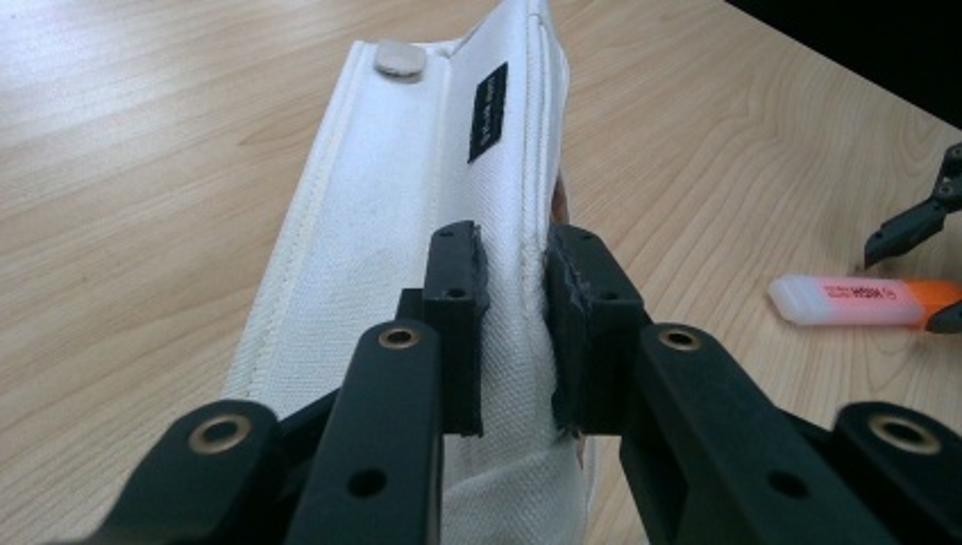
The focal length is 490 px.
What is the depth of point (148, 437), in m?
0.15
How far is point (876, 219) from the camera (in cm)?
31.5
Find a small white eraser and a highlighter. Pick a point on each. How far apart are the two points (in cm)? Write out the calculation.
Small white eraser: at (402, 57), depth ≈ 25.0 cm
Highlighter: at (815, 300), depth ≈ 23.2 cm
Gap in the image plane ≈ 23.3 cm
Depth gap = 25.0 - 23.2 = 1.8 cm
Total distance = sqrt(gap in the image plane^2 + depth gap^2) = sqrt(23.3^2 + 1.8^2) = 23.4 cm
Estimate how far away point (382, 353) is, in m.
0.07
